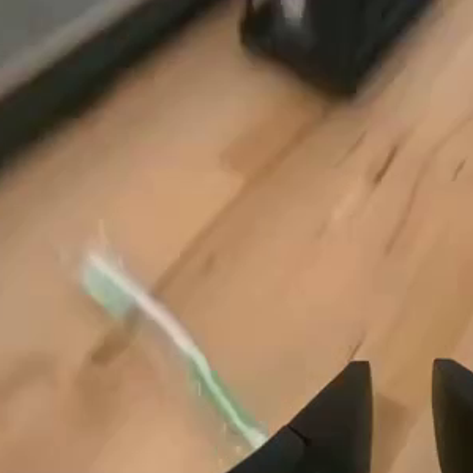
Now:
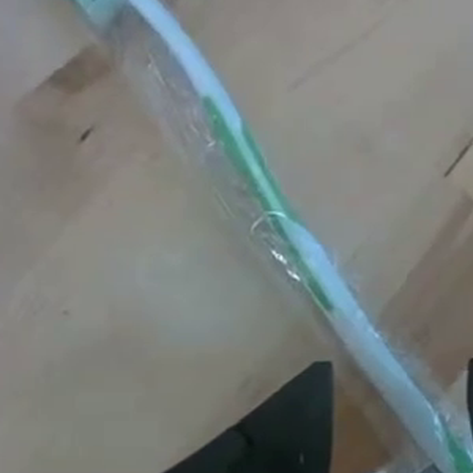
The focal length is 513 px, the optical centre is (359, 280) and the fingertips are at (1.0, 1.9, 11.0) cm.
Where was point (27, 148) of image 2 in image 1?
[79, 404]
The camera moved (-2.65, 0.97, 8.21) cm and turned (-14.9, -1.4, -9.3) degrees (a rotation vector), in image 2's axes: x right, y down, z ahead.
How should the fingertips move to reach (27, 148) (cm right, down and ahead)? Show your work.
In image 1: (79, 404)
Lens distortion: small
Without the rotation = (79, 404) rotated by (14.9, 1.4, 9.3) degrees = (94, 224)
Disparity in y = 224 - 148 = 76 px
Pixels from centre = 224 - 280 = -56 px
Depth = (focal length * move down - pixels from centre * move ahead) / disparity = (513 * 0.97 - (-56) * 8.21) / 76 = (497.61 - (-459.76)) / 76 = 957.37 / 76 = 12.6 cm
Right of the camera ~ -8.3 cm
Down from the camera ~ -3.3 cm
From the fingertips = (right, down, depth) - fingertips = (-8.3, -3.3, 12.6) - (1.0, 1.9, 11.0) = (-9.3, -5.2, 1.6) cm
Would the fingertips close on that exact spot? no
